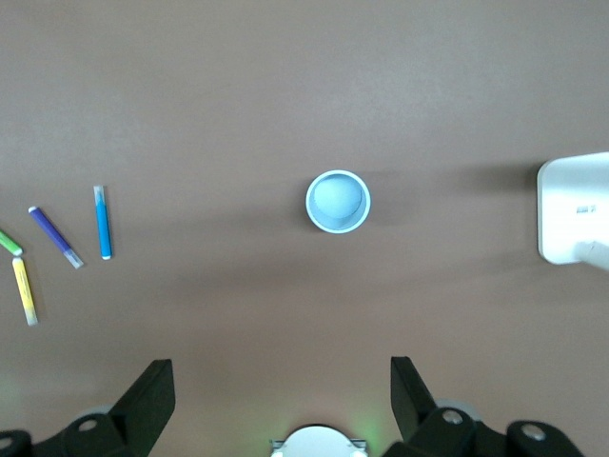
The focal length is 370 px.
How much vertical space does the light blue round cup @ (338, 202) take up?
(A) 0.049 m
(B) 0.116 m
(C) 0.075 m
C
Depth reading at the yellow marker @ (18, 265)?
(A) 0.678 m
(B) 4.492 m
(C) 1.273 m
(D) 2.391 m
A
